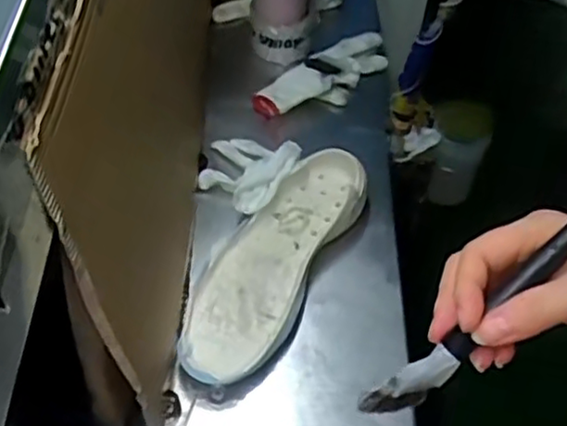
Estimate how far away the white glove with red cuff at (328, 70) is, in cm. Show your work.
Opposite edges: (254, 109), (382, 46)
True size ≈ 17.4 cm
Size in the image = √((382 - 254)² + (109 - 46)²) = 143 px
Focal length ≈ 690 px
Depth = focal length × true size / size in the image = 690 × 17.4 / 143 = 84.0 cm
